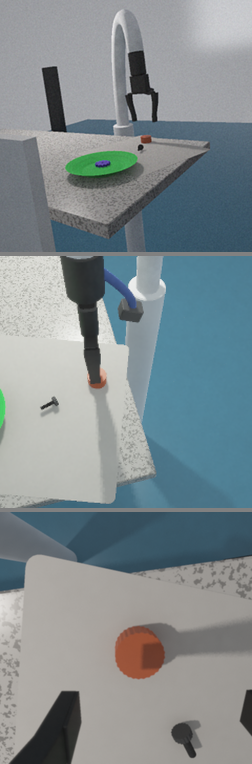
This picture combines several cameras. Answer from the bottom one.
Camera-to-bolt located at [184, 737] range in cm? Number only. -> 18.2
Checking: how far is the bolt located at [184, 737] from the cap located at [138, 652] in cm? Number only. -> 9.5
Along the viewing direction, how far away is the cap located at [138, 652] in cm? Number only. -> 15.2
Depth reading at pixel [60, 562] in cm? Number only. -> 15.0
